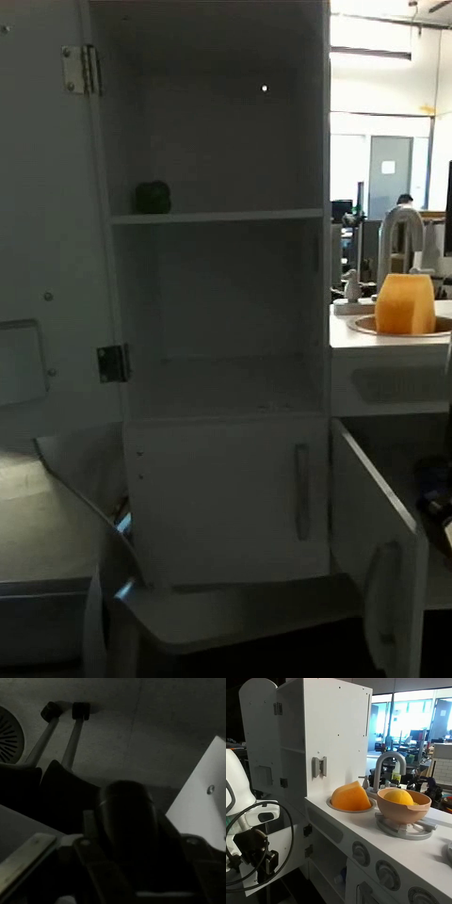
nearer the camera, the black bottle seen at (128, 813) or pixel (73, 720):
the black bottle seen at (128, 813)
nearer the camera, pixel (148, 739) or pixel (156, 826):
pixel (156, 826)
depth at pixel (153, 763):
95cm
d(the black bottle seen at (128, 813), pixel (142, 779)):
84cm
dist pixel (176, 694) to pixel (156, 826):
78cm
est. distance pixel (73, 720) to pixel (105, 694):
12cm
